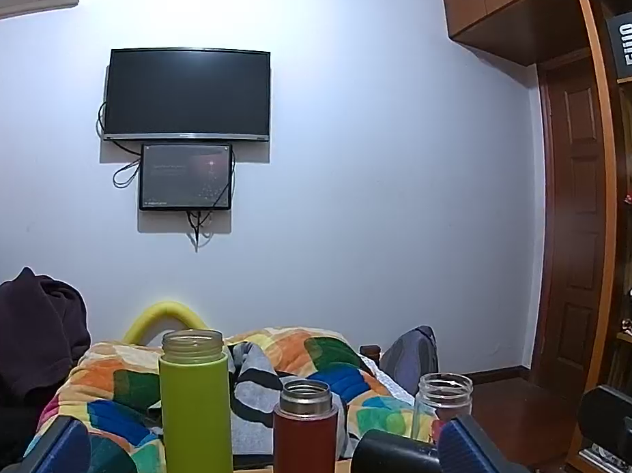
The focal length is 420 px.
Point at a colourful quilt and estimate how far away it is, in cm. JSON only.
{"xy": [112, 390], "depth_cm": 87.2}
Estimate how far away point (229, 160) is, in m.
1.781
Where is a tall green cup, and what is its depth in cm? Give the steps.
Pixel: (195, 402)
Opposite edges: (163, 430), (230, 425)
Size in the image = √((230 - 163)² + (430 - 425)²) = 67 px
Actual size ≈ 6.0 cm
Depth = focal length · actual size / size in the image = 420 · 6.0 / 67 = 37.6 cm
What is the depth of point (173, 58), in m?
1.652
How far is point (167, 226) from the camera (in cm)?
184.1
